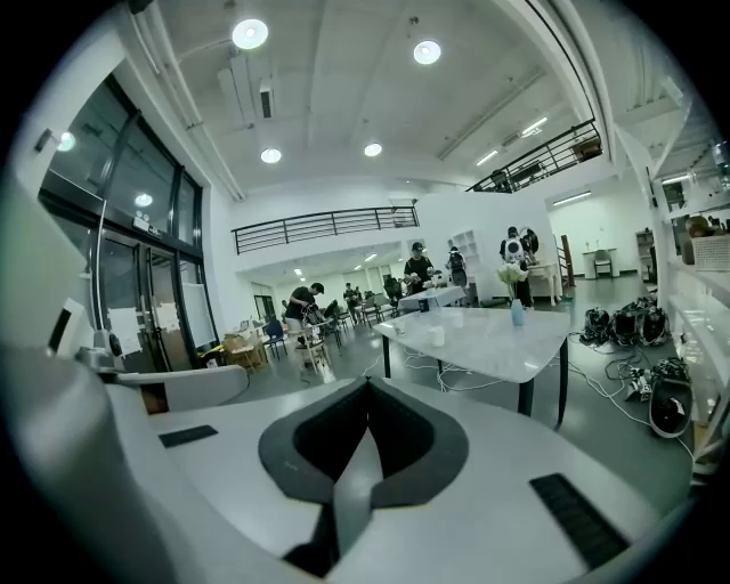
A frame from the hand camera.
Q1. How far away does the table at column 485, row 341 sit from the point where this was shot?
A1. 63.0 cm

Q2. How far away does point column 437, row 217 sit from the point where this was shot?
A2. 494.5 cm

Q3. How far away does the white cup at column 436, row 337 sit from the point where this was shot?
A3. 72.1 cm

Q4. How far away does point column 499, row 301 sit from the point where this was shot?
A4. 348.2 cm

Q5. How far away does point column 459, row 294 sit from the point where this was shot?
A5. 237.4 cm

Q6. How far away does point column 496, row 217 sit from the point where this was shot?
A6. 327.6 cm

